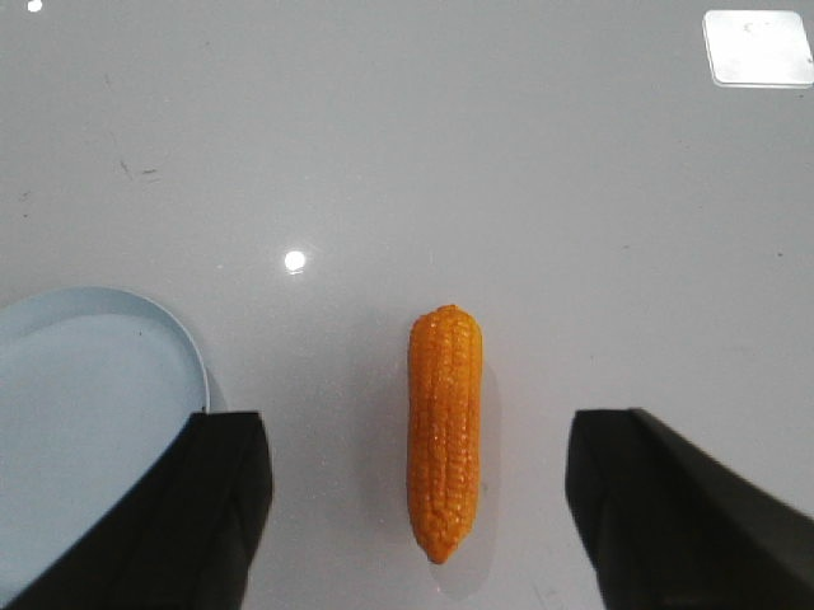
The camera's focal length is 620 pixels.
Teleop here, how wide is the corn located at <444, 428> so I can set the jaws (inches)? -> 1.5in
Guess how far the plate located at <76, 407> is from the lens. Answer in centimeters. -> 39.2cm
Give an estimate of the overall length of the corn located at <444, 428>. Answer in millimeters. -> 138mm
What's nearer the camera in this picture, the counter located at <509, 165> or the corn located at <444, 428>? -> the corn
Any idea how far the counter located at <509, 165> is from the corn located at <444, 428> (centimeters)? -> 21.5cm
